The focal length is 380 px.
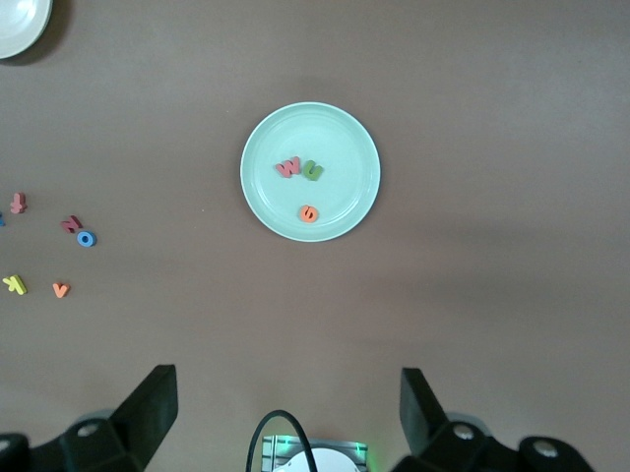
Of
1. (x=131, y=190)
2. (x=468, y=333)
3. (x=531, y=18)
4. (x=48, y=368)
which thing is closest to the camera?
(x=531, y=18)

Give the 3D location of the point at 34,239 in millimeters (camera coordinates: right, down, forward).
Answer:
(-457, 3, 611)

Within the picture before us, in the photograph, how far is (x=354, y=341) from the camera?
0.643 metres

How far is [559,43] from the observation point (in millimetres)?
506

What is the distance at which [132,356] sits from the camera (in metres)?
0.667

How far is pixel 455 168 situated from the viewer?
55.7 cm

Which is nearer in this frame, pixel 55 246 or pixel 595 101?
pixel 595 101

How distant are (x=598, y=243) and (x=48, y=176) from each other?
0.853 metres

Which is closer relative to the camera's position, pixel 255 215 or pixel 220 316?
pixel 255 215

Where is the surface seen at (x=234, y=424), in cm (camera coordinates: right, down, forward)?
(-15.3, 34.5, 69.9)

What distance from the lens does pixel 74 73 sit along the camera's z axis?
538 mm

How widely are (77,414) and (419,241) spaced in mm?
699

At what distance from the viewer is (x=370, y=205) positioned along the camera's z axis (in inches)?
21.73

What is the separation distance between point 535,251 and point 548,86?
241 millimetres

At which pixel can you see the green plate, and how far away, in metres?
(340, 133), 0.539 metres

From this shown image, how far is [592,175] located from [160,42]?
645mm

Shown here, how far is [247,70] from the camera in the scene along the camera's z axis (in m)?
0.529

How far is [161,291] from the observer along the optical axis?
2.066 ft
